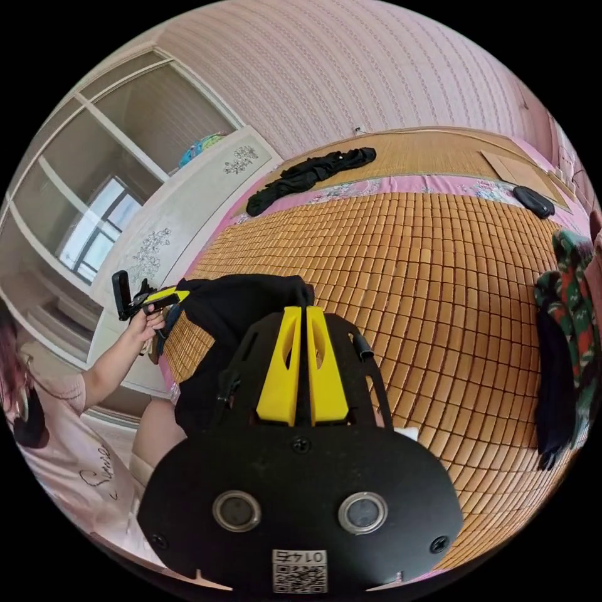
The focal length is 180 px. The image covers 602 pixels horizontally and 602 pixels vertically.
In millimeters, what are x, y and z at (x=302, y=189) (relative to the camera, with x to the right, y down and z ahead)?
(-3, -518, 669)

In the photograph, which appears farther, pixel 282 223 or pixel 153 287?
pixel 153 287

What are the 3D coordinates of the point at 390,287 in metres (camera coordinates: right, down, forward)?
(0.158, -0.036, 0.292)

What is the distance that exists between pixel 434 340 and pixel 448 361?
0.123ft

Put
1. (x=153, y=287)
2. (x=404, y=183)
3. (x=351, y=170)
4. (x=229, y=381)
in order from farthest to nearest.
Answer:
(x=153, y=287) > (x=351, y=170) > (x=404, y=183) > (x=229, y=381)

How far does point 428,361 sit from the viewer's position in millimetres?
208

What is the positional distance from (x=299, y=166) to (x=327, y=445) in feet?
3.28

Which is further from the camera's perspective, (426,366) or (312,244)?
(312,244)

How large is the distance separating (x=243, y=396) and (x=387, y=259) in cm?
34.3

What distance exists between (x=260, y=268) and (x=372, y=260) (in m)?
0.34

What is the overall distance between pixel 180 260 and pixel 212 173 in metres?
0.67

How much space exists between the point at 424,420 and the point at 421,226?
36.6 centimetres

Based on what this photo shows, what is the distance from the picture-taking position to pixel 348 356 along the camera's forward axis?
3.15 inches

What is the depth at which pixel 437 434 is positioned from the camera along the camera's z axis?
0.15 meters

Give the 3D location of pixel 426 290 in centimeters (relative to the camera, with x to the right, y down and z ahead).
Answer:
(20.7, -2.8, 25.1)

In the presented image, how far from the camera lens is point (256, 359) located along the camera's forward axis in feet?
0.26

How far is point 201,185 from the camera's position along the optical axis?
3.028 ft

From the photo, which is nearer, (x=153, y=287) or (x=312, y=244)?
(x=312, y=244)

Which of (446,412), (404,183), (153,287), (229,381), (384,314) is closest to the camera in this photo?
(229,381)

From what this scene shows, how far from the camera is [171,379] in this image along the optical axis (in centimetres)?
55.7

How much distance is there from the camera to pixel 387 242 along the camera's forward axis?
0.33 metres

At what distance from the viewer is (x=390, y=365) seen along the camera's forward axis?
23.6 cm

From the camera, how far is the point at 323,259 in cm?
40.5
